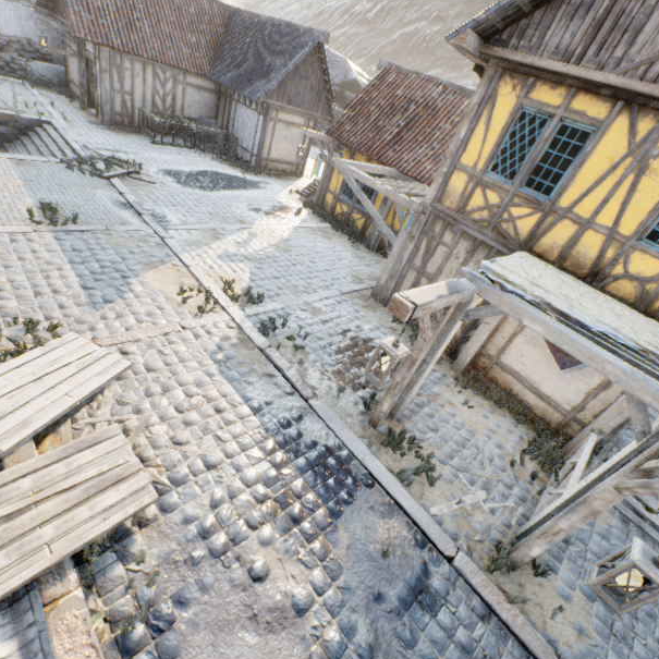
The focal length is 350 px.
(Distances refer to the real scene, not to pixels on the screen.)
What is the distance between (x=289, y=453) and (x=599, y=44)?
816 centimetres

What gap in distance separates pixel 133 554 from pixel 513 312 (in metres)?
5.34

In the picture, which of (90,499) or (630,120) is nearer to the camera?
(90,499)

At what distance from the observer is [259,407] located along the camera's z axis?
578 cm

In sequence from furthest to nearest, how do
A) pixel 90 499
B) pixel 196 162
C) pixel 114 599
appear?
pixel 196 162
pixel 90 499
pixel 114 599

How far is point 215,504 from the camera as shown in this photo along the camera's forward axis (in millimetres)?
4380

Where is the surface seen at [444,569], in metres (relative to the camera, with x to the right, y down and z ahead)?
(1.53, 3.17, 4.68)

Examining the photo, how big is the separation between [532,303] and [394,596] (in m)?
4.14

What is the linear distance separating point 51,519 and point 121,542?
73 cm

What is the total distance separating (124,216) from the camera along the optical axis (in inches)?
373

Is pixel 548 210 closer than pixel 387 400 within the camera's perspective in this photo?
No

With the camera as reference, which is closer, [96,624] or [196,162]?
[96,624]

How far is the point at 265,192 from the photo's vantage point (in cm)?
1492

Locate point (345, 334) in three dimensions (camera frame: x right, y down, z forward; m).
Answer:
(0.38, 0.12, 8.27)

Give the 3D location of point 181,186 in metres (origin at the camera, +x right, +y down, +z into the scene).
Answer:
(-5.32, -5.12, 12.38)

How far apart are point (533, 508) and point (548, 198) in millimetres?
5662

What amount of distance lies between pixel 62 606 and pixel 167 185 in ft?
39.7

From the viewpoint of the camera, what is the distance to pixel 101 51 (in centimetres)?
1373

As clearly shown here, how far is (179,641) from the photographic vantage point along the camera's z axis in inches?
131

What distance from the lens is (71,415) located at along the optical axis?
184 inches

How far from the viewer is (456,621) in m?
4.23

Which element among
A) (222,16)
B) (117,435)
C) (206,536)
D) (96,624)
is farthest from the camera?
(222,16)

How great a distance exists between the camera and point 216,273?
28.1 feet
